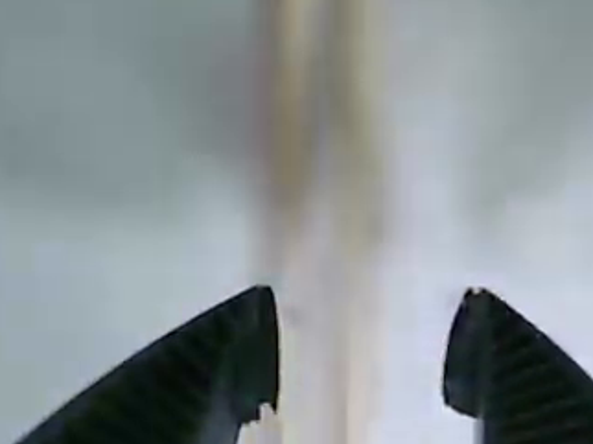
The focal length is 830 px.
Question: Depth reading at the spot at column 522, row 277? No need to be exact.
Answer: Maybe 17 cm.

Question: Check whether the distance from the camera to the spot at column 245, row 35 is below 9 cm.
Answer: no

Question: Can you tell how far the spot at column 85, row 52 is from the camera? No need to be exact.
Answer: The spot at column 85, row 52 sits about 15 cm away.

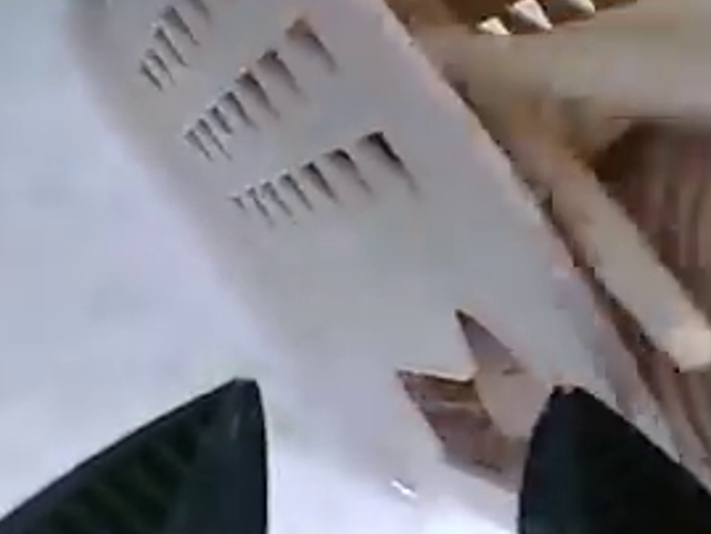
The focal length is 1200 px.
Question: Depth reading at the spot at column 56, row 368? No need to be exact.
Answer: Maybe 28 cm.

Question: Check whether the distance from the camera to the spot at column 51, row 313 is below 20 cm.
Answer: no

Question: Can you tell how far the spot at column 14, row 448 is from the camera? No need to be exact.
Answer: The spot at column 14, row 448 sits about 28 cm away.

